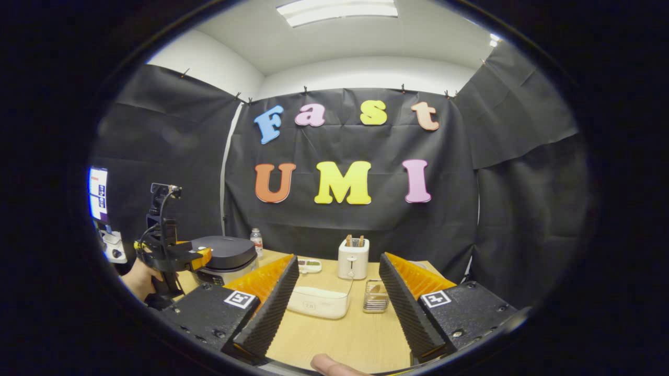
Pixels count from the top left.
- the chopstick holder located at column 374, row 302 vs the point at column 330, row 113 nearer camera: The chopstick holder located at column 374, row 302.
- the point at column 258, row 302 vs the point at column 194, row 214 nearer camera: The point at column 258, row 302.
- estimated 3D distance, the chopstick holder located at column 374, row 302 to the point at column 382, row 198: 72.3 centimeters.
